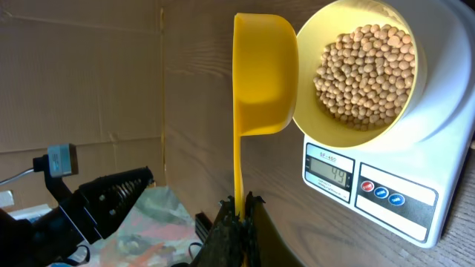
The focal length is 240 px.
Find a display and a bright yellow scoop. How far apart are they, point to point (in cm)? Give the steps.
Display: at (325, 170), depth ≈ 29.2 cm
Bright yellow scoop: at (264, 47), depth ≈ 10.3 cm
Gap in the image plane ≈ 12.7 cm
Depth gap = 29.2 − 10.3 = 18.9 cm
Straight-line distance = √(gap in the image plane² + depth gap²) = √(12.7² + 18.9²) = 22.8 cm
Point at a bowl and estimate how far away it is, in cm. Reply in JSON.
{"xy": [346, 14], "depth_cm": 19.9}
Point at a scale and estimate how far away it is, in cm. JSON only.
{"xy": [391, 178], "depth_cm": 22.6}
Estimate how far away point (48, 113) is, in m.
0.745
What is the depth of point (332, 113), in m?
0.236
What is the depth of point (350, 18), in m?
0.203
